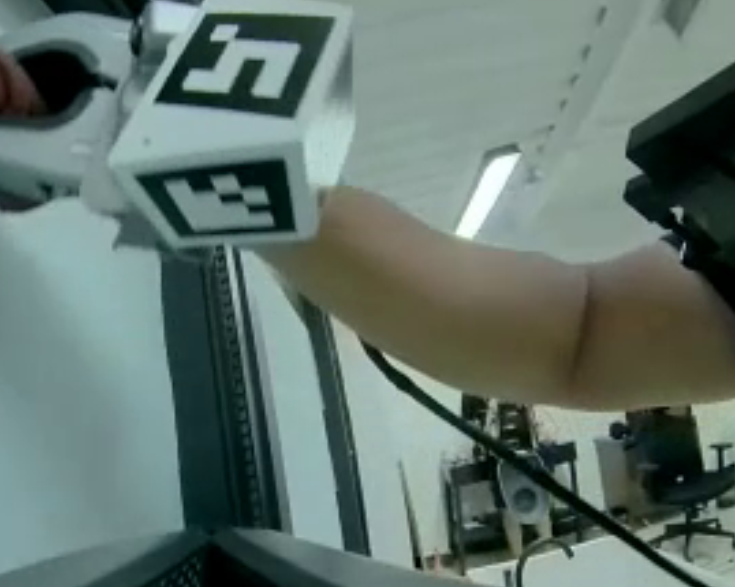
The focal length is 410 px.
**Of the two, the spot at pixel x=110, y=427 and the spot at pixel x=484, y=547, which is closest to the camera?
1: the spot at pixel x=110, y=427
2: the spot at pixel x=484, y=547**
1

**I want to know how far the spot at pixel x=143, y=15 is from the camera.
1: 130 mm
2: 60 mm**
1

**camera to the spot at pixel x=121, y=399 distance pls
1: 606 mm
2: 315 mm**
2

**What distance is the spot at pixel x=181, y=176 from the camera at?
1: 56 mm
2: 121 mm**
2

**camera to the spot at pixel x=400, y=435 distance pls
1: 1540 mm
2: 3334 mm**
2

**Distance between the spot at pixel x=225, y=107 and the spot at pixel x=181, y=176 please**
26 mm

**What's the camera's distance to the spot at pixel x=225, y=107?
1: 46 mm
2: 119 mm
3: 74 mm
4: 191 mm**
2

